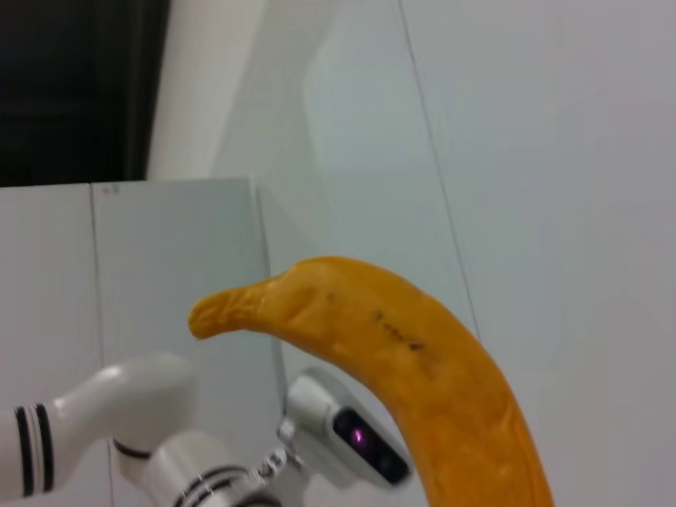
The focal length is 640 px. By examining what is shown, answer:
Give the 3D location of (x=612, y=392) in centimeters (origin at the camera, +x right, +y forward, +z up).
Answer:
(21.1, 51.0, -10.8)

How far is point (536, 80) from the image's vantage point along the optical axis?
54.6cm

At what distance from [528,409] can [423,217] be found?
249 millimetres

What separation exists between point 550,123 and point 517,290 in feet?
0.52

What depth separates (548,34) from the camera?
0.53 m

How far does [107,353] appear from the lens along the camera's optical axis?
123.9cm

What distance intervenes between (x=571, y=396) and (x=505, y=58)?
30.2cm

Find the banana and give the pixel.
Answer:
[423, 381]

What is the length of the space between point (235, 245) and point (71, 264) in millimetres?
318

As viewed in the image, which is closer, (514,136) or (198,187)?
(514,136)

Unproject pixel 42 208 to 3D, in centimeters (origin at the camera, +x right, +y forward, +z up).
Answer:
(-60.2, 128.5, 9.3)

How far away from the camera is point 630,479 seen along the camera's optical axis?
19.66 inches

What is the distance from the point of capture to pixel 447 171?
0.69m

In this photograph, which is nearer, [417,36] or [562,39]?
[562,39]

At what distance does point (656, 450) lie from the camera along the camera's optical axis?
1.560ft

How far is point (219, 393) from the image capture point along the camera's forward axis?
4.193 feet

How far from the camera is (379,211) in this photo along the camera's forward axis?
0.84 metres

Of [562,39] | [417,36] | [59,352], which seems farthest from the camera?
[59,352]
